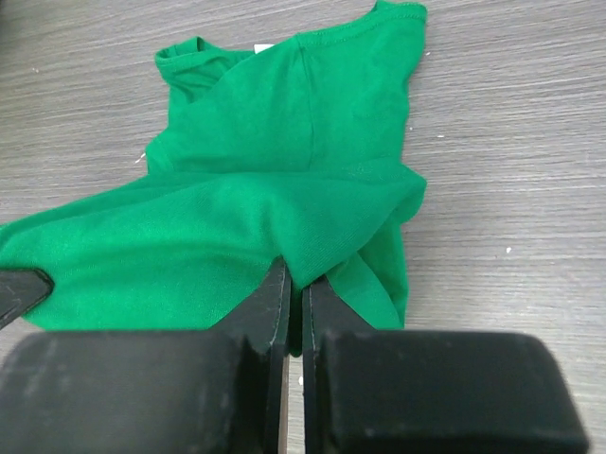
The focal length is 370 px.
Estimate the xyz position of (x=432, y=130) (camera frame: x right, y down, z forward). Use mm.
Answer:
(92, -69, 265)

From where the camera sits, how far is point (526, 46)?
0.252m

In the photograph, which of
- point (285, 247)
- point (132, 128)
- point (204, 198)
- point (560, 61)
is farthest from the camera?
point (132, 128)

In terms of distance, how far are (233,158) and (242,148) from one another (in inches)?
0.42

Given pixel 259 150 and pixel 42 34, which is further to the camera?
pixel 42 34

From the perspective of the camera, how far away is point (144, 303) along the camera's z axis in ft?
0.522

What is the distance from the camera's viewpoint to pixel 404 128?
26.7cm

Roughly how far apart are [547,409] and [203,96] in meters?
0.313

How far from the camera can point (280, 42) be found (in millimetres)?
307

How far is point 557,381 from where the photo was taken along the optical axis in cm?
3.1

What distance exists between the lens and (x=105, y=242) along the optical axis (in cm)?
16.3

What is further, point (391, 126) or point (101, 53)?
point (101, 53)

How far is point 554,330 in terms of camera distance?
0.760 feet

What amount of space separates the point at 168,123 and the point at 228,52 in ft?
0.260

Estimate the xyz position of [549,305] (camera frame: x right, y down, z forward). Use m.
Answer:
(0.156, 0.050, 0.234)

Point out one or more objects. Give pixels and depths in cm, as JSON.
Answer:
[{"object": "white tag", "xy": [263, 47], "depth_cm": 30.9}]

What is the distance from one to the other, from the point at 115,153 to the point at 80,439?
365 mm

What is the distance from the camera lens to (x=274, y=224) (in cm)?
13.9
